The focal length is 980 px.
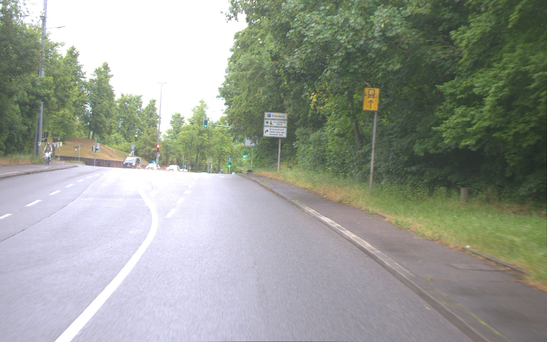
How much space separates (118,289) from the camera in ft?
35.0

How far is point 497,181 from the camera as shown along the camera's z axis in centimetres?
2614

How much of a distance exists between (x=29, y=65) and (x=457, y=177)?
41750 millimetres

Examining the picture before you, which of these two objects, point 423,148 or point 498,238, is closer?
point 498,238

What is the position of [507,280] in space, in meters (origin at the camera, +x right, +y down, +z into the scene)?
(2.71, 1.29, 11.20)

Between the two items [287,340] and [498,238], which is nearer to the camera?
[287,340]

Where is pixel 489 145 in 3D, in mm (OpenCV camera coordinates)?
(6318, -633, 28283)

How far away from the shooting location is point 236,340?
25.8 ft

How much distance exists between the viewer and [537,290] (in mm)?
10486

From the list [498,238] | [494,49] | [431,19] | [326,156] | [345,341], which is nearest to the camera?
[345,341]

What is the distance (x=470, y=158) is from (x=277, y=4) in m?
7.15

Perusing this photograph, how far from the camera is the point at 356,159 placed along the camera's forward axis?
3967 centimetres

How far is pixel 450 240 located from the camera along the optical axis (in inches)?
623

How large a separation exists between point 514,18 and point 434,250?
10.2 metres

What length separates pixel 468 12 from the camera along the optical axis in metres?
26.3

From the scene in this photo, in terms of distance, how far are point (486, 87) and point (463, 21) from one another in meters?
4.43

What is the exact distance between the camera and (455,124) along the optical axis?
2367 cm

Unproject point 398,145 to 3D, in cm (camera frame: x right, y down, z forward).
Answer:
(386, -66, 2977)

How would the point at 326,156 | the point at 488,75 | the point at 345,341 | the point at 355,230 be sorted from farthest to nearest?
the point at 326,156
the point at 488,75
the point at 355,230
the point at 345,341

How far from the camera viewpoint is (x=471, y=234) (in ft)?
51.2

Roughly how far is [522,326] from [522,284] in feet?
9.43

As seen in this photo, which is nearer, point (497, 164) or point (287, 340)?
point (287, 340)

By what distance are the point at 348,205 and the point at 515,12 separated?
21.4 feet
